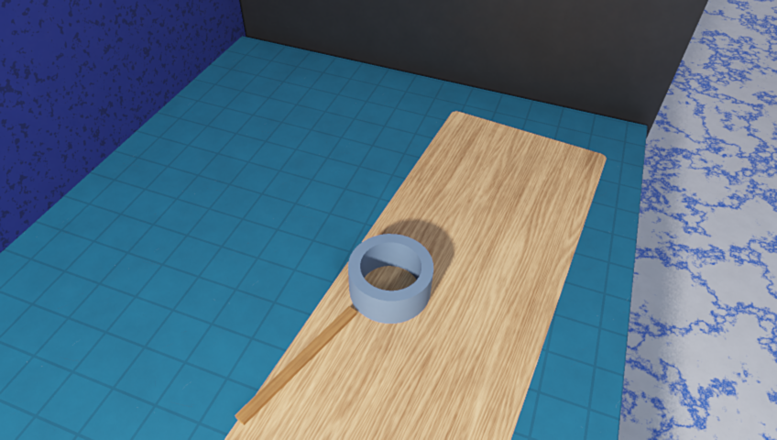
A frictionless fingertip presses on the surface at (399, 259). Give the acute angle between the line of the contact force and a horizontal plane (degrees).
~0 deg.

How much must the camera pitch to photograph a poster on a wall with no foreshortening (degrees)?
~47 deg.

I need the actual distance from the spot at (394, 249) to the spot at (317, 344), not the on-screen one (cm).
~16 centimeters.

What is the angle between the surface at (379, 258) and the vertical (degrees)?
~0 deg.

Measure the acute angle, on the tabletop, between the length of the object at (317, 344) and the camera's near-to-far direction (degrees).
~38 deg.

